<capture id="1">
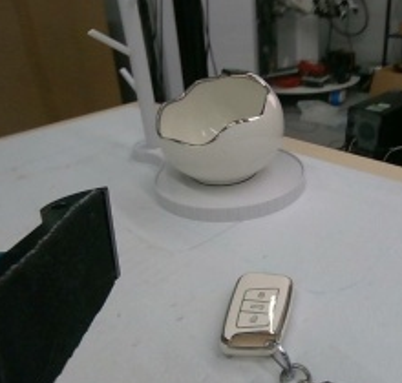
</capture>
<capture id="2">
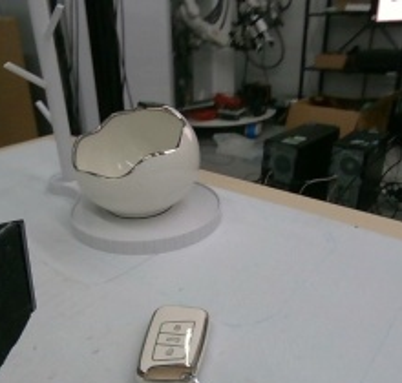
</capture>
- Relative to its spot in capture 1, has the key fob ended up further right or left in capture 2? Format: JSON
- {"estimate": "left"}
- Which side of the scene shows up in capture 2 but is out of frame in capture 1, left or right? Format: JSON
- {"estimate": "right"}
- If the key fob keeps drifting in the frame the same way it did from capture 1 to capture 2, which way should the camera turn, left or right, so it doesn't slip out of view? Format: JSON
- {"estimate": "left"}
